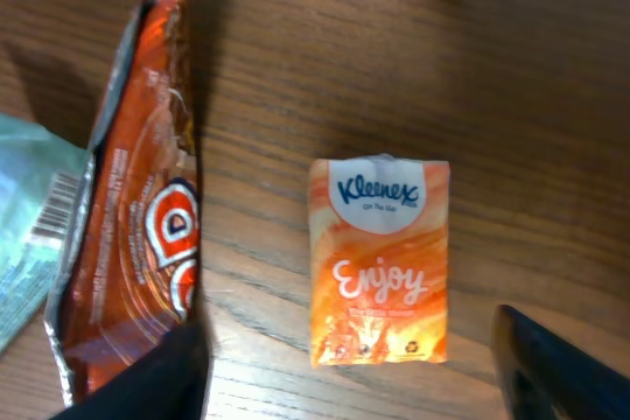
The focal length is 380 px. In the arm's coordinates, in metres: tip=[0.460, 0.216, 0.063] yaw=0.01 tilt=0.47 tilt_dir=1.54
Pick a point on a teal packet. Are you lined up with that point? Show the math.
Teal packet: at (26, 163)
Going straight down, the gripper lands at: (337, 296)
Error right in the image ~ -0.106 m
Error up in the image ~ 0.051 m
Image right, in the arm's axes = (cos(yaw), sin(yaw)) = (cos(0.01), sin(0.01)) = (1.000, 0.010)
Image up, in the arm's axes = (-sin(yaw), cos(yaw)) = (-0.010, 1.000)
Move = error right * image right + error up * image up = -0.106 * (1.000, 0.010) + 0.051 * (-0.010, 1.000) = (-0.107, 0.050) m
New position = tip + move = (0.460, 0.216) + (-0.107, 0.050) = (0.353, 0.266) m
Distance to move = sqrt((-0.107)**2 + 0.050**2) = 0.118 m
Lined up (within 0.02 m)? 0.118 >= 0.02, so no
